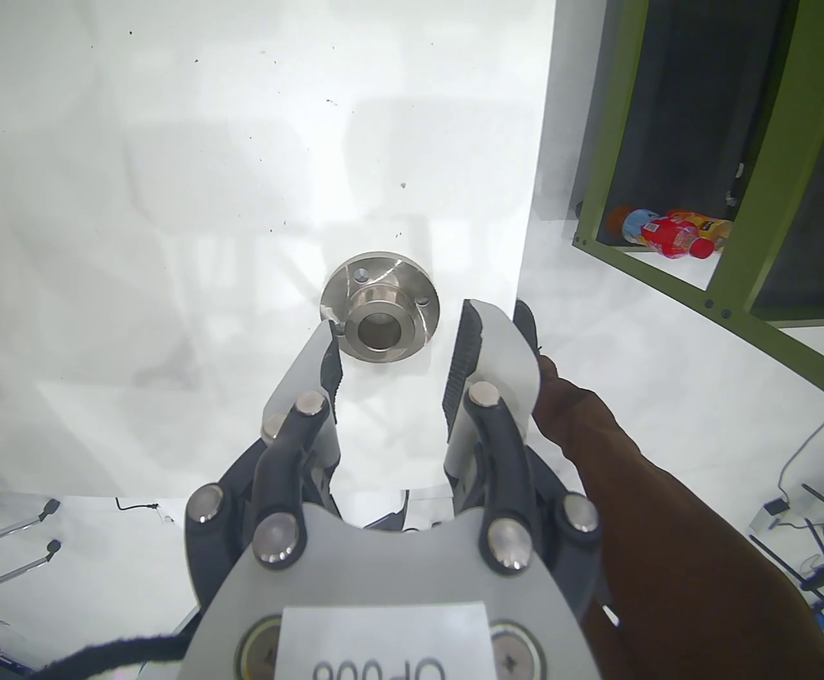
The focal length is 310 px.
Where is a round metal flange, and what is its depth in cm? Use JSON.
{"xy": [380, 307], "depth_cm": 13.1}
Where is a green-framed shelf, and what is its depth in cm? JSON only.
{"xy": [599, 160], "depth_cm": 55.9}
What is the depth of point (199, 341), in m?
0.164
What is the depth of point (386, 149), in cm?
12.2
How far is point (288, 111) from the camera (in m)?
0.114
